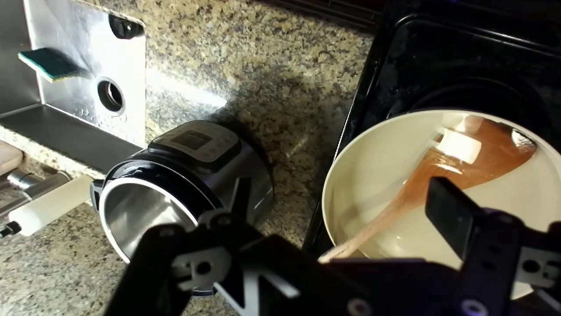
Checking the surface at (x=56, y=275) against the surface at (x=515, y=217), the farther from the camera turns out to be the surface at (x=56, y=275).
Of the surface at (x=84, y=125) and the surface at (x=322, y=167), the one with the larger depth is the surface at (x=84, y=125).
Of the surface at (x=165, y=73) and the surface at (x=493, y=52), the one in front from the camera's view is the surface at (x=493, y=52).
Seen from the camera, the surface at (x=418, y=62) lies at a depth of 39.1 cm.
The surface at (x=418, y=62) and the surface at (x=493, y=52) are 7.7 cm apart.
